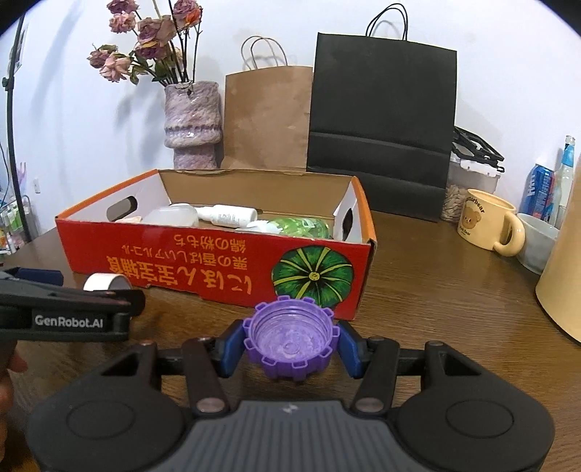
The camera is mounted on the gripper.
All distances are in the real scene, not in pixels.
The spot at pixel 90,337 and the spot at pixel 126,199 sit about 31cm from each other.
In camera coordinates, the spot at pixel 296,305 has a depth of 15cm.
The spot at pixel 503,365 and the spot at pixel 384,297 sit about 13cm from each other.
Between the spot at pixel 430,268 and the spot at pixel 296,305, the distance is 22cm.
The spot at pixel 464,298 sits 24cm from the camera.
